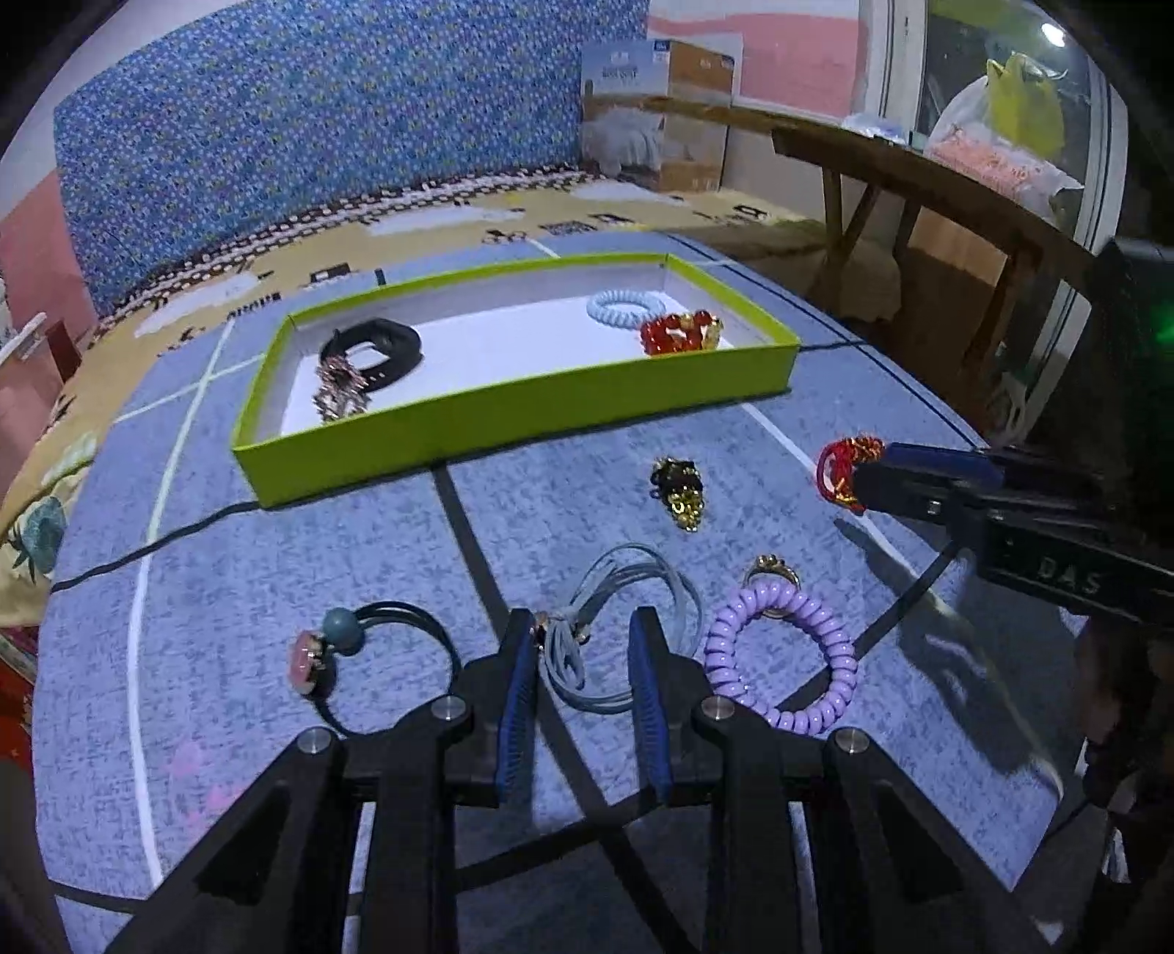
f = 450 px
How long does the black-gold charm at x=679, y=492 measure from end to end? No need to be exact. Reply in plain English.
From one end to the other, the black-gold charm at x=679, y=492 is roughly 3 centimeters.
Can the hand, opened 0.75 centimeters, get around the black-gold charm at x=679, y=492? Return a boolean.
false
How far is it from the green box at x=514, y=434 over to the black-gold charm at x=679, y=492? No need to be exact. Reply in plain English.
The straight-line distance between the green box at x=514, y=434 and the black-gold charm at x=679, y=492 is 7 centimeters.
